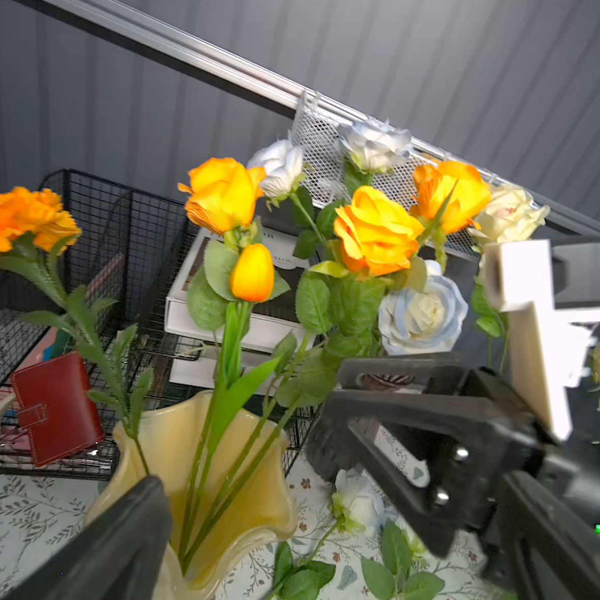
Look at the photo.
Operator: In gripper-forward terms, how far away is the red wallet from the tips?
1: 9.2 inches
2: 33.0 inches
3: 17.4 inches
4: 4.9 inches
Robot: 1
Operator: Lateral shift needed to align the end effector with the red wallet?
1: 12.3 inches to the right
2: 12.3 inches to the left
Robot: 2
